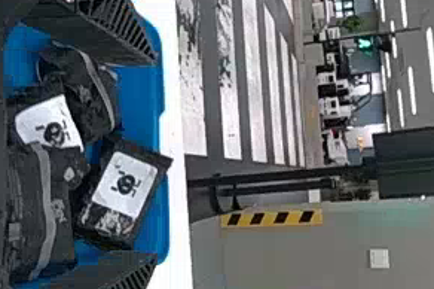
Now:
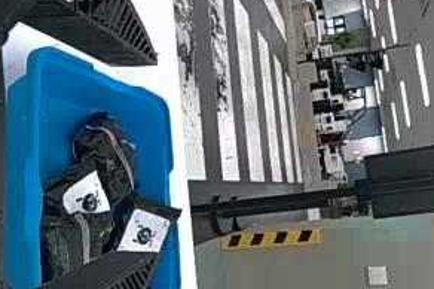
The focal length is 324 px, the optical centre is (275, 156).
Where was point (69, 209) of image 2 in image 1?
[24, 137]
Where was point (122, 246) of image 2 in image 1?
[98, 194]
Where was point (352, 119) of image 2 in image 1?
[357, 105]
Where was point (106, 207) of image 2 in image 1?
[76, 143]
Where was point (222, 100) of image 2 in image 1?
[225, 75]
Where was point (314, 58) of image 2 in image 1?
[321, 40]
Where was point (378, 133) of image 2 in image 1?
[382, 121]
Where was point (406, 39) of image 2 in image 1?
[417, 23]
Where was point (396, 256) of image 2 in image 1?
[399, 241]
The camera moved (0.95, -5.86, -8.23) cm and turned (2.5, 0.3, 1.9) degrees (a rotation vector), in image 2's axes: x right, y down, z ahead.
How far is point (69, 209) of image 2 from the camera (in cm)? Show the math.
In image 1: (24, 137)
Lens distortion: small
With the camera's turn undone = (24, 137) rotated by (-2.5, -0.3, -1.9) degrees = (21, 159)
Disparity in y = 159 - 209 = -50 px
Pixels from centre = 159 - 156 = 3 px
Depth = (focal length × move down - pixels from centre × move ahead) / disparity = (324 × (-5.86) - 3 × (-8.23)) / (-50) = (-1898.64 - (-24.69)) / (-50) = -1873.95 / (-50) = 37.5 cm
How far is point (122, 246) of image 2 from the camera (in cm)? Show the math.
In image 1: (98, 194)
Lens distortion: small
With the camera's turn undone = (98, 194) rotated by (-2.5, -0.3, -1.9) degrees = (96, 214)
Disparity in y = 214 - 246 = -32 px
Pixels from centre = 214 - 156 = 58 px
Depth = (focal length × move down - pixels from centre × move ahead) / disparity = (324 × (-5.86) - 58 × (-8.23)) / (-32) = (-1898.64 - (-477.34)) / (-32) = -1421.3 / (-32) = 44.4 cm
